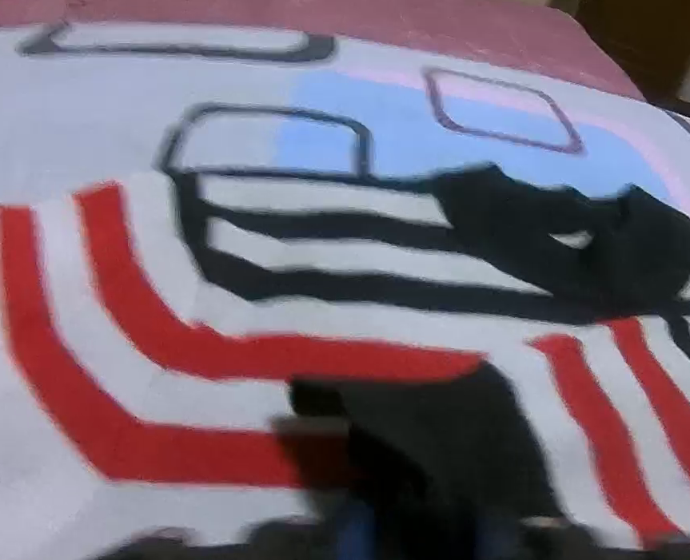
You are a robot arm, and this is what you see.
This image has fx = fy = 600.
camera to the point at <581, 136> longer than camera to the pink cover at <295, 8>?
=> No
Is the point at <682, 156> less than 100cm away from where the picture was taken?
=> Yes
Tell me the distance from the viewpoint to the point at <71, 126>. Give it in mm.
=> 318mm
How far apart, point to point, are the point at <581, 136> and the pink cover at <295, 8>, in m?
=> 1.150m
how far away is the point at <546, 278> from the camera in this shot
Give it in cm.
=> 25.6cm
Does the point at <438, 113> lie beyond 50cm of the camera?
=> No
